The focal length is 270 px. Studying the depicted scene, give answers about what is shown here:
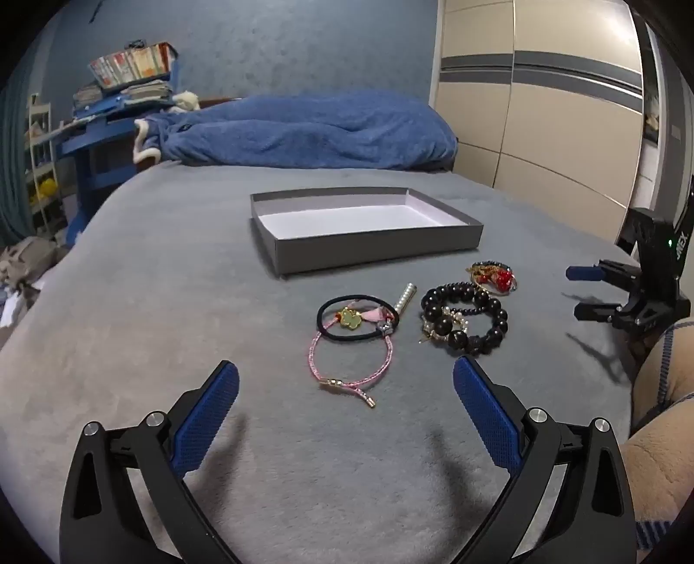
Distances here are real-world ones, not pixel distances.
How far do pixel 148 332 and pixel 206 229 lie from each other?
20.9 cm

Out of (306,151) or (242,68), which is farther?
(242,68)

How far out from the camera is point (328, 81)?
1.453 m

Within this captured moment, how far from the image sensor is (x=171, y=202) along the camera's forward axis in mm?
425

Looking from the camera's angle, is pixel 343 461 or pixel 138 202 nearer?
pixel 343 461

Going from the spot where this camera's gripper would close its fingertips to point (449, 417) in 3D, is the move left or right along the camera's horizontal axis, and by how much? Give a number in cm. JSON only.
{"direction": "right", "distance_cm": 5.9}

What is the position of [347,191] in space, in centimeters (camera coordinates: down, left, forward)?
(-15.9, 0.0, 42.9)

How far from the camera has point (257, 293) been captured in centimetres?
22.1

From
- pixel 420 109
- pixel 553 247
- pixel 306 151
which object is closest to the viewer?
pixel 553 247

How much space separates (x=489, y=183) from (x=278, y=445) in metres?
1.867

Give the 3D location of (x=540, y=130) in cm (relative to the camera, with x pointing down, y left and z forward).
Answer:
(-88.9, -109.9, 102.2)

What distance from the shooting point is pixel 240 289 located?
0.222 m

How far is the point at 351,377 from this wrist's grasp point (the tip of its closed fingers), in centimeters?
3.3

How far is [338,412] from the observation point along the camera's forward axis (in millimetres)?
134

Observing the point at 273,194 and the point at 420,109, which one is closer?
the point at 273,194

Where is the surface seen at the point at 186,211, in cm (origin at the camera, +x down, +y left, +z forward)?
(-13.1, 27.9, 39.1)

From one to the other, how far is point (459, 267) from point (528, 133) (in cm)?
151.3

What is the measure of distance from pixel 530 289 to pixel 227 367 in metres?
0.327

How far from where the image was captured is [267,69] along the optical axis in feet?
4.135

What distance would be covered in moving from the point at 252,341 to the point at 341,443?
9.2 centimetres

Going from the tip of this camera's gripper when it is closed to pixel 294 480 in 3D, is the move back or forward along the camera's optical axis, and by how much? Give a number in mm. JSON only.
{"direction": "back", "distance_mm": 33}

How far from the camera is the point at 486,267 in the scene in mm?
281

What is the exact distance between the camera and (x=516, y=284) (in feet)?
0.911

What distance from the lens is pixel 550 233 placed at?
51.6 centimetres

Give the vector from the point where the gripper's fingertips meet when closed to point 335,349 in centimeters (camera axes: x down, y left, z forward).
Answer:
(0.7, 0.8, 4.5)

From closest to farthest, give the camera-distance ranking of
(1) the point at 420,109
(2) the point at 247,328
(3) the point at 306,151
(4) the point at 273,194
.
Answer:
1. (2) the point at 247,328
2. (4) the point at 273,194
3. (3) the point at 306,151
4. (1) the point at 420,109

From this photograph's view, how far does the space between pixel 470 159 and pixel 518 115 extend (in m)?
0.525
